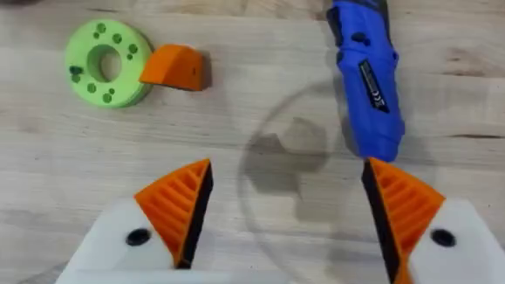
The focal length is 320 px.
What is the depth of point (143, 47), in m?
0.32
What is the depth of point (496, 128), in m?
0.32
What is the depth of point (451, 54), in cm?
31.2
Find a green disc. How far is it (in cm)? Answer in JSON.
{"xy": [103, 36], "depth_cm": 31.9}
